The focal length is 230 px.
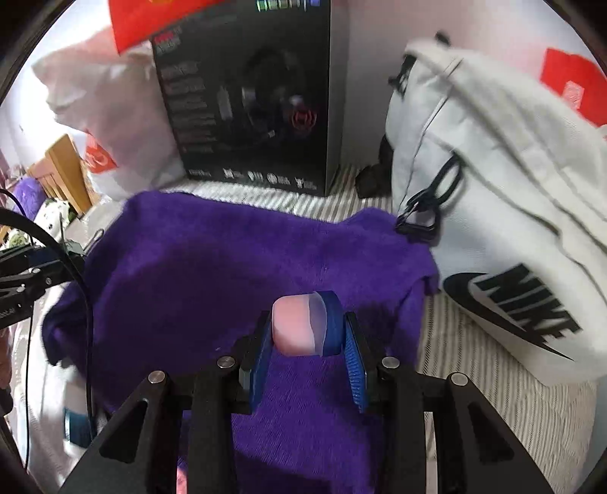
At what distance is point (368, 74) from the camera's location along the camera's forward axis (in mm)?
205

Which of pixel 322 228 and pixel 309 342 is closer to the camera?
pixel 309 342

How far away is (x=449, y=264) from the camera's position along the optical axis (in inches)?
5.94

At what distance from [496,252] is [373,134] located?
22.7 cm

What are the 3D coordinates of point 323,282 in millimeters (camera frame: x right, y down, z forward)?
(12, 19, 190)

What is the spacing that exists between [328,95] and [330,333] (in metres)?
0.19

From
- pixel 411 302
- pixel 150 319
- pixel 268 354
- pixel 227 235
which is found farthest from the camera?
pixel 227 235

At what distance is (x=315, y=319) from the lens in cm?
10.9

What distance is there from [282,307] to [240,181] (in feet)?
0.73

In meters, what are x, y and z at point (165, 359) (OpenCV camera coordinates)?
(-0.117, 0.082, 0.152)

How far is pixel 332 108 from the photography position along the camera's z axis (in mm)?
190

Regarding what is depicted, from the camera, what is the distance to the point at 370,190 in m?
0.26

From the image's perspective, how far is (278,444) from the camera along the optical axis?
0.12m

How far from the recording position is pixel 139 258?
213mm

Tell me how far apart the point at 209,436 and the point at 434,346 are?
177 mm

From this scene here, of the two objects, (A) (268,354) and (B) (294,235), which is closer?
(A) (268,354)

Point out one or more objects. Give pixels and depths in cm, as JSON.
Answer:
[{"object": "pink eraser", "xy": [294, 326], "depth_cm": 10.9}]

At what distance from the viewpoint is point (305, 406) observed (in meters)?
0.14
